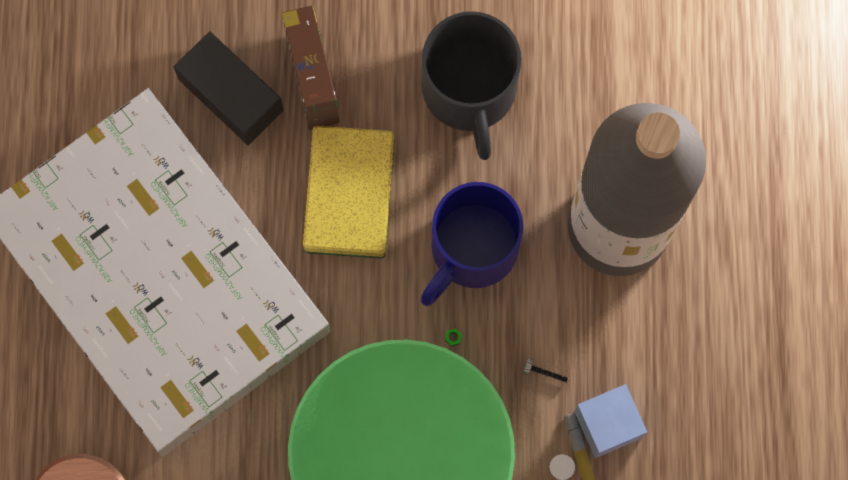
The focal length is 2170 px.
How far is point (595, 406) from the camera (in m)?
1.779
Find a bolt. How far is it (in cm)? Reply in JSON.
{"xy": [543, 371], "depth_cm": 181.9}
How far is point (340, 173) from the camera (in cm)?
183.8
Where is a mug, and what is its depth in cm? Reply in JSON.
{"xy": [471, 73], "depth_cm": 187.8}
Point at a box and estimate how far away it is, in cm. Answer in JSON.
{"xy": [157, 272], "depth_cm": 180.4}
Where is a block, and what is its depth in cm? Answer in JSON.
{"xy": [228, 88], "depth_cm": 183.4}
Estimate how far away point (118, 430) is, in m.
1.817
